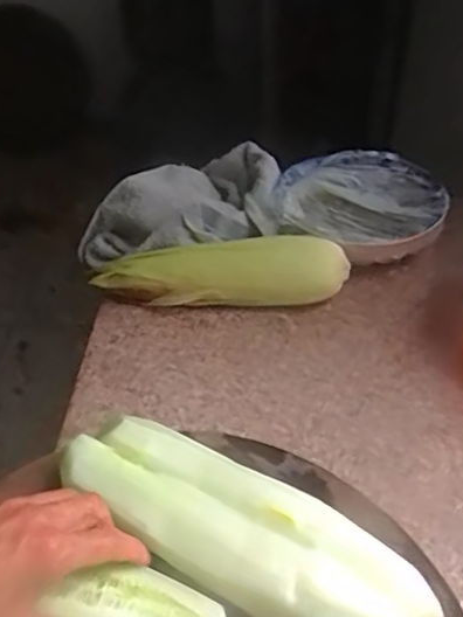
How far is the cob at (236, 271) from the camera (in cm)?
66.3
